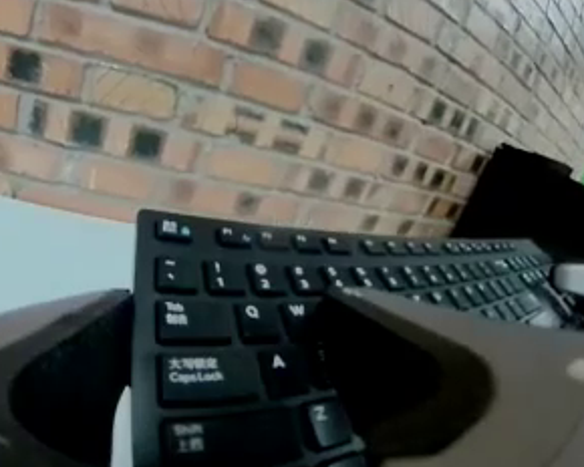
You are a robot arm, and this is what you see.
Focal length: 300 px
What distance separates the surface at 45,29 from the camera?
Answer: 206 millimeters
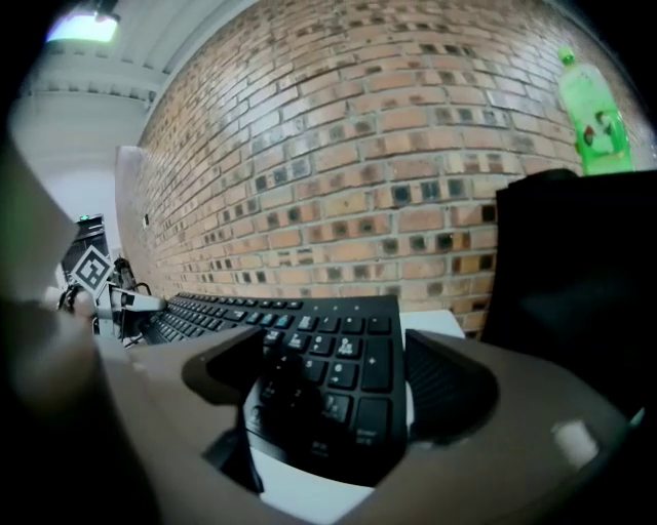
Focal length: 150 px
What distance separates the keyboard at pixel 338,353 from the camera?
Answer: 89 millimeters
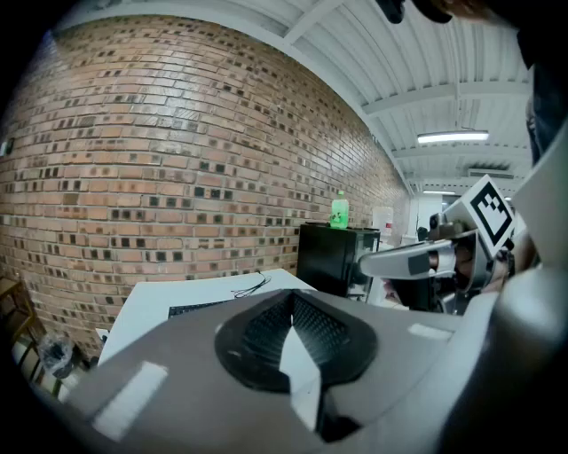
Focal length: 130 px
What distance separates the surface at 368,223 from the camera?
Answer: 1619 millimeters
